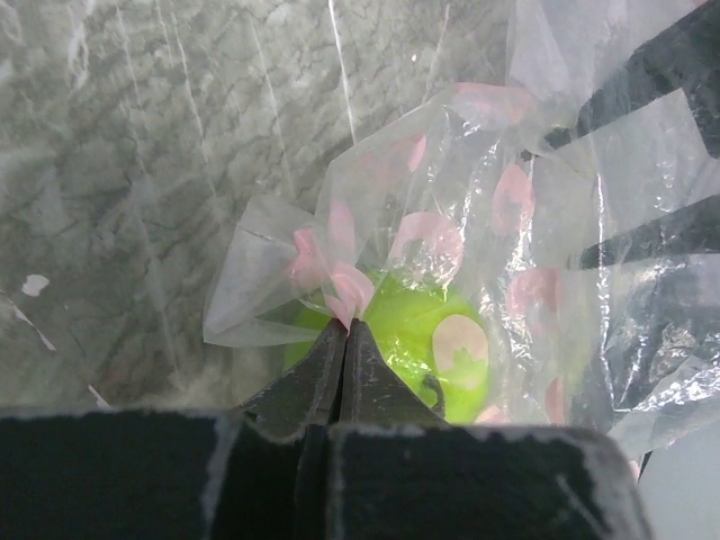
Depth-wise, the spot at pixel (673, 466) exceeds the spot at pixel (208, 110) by 26.0 centimeters.
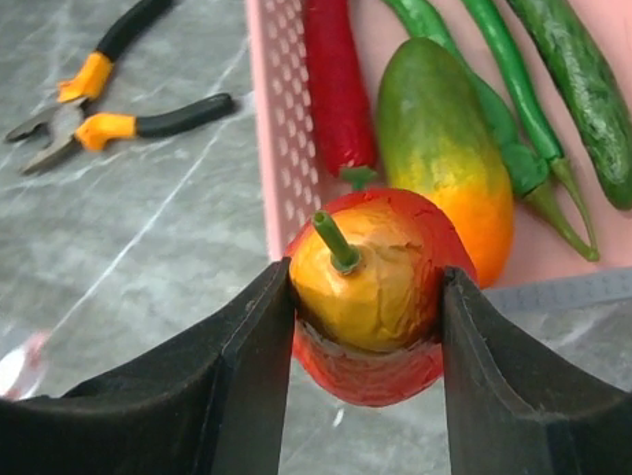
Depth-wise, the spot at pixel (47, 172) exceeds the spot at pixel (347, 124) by 8.1 centimeters.
